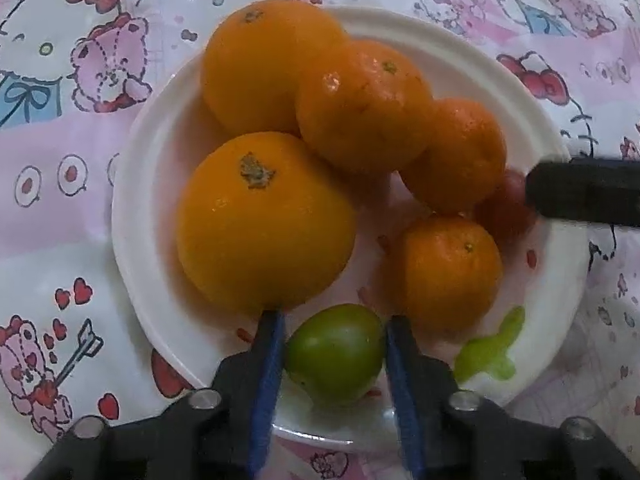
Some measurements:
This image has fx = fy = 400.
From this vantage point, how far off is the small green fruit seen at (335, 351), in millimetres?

~107 mm

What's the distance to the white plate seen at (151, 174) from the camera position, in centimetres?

~14.2 cm

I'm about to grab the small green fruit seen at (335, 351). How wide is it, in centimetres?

~2.8 cm

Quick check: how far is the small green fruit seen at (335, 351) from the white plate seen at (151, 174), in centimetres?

~9.7 cm

